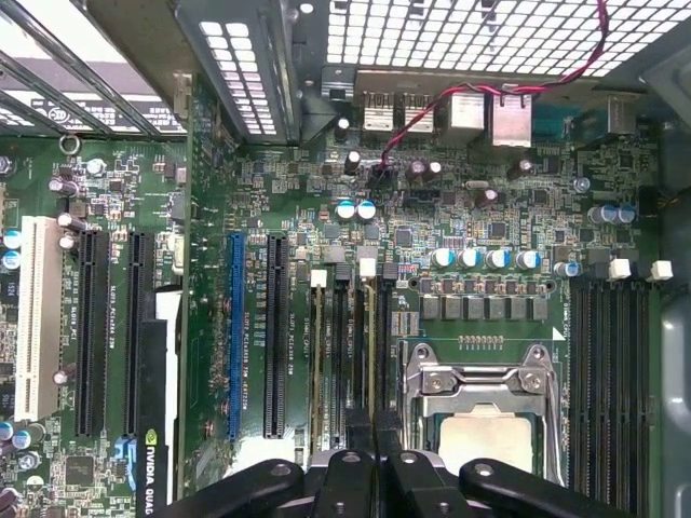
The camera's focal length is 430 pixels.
The processor near (487,440) and the spot at pixel (550,503): which one is nearer to the camera?
the spot at pixel (550,503)

The spot at pixel (498,434) and the spot at pixel (425,460): which one is nearer to the camera?
the spot at pixel (425,460)

Measure the straight-line distance from the spot at pixel (119,270) to the processor near (487,440). [cm]
18.4 cm

What distance is there between the spot at pixel (313,231) and the spot at pixel (498,434)? [cm]
12.6 cm

